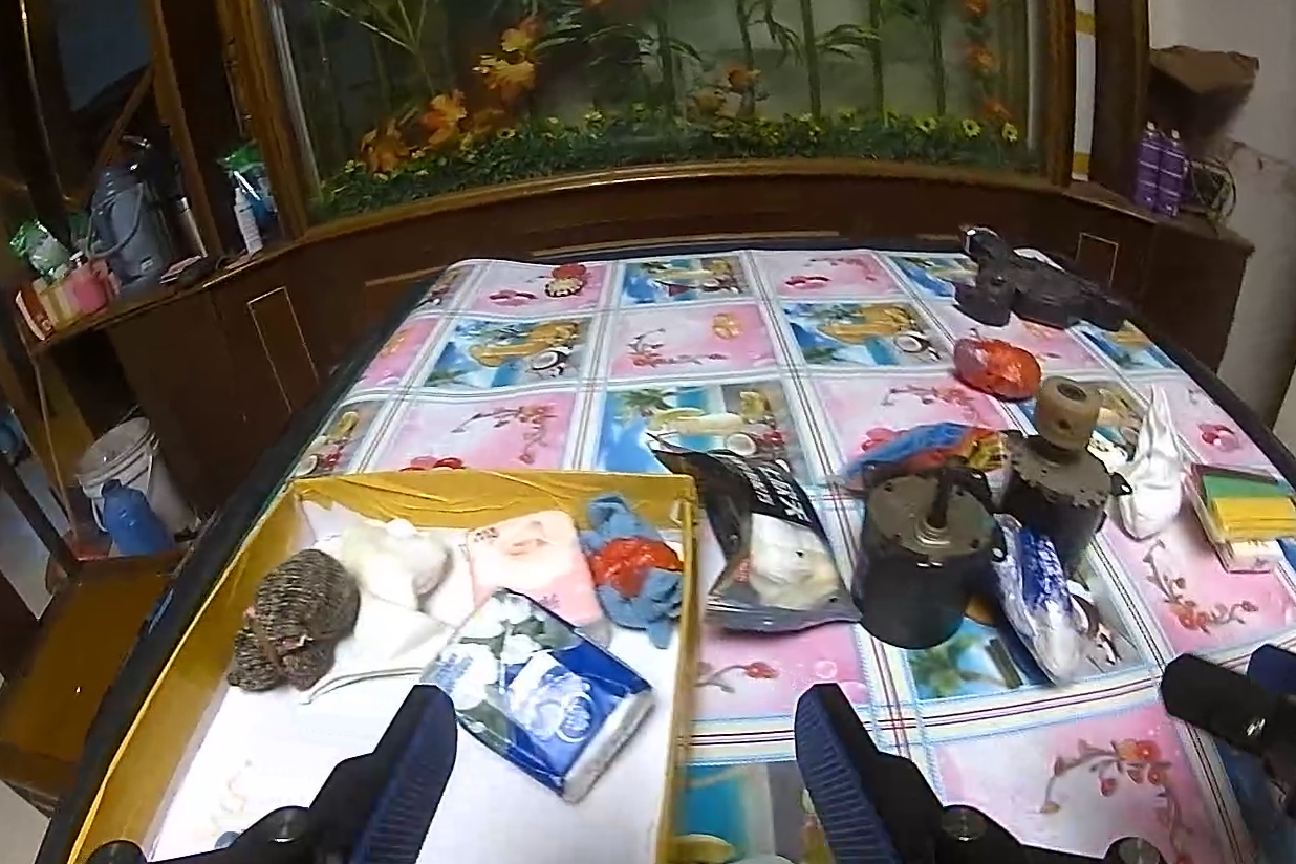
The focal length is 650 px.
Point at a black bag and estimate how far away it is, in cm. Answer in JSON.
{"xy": [773, 543], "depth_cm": 25.9}
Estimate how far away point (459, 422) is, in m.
0.442
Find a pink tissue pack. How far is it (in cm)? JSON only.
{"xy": [532, 559], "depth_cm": 28.7}
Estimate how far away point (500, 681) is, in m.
0.225
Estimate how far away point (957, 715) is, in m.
0.231
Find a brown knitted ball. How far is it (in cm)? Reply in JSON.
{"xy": [296, 617], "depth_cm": 25.1}
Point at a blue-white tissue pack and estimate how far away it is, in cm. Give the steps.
Location: (553, 690)
Opposite edges: (459, 632), (619, 752)
Size in pixels = sqrt((619 - 459)^2 + (752 - 632)^2) = 200 px
Actual size: about 7.4 cm
Depth = focal length * actual size / size in pixels = 650 * 7.4 / 200 = 24.1 cm
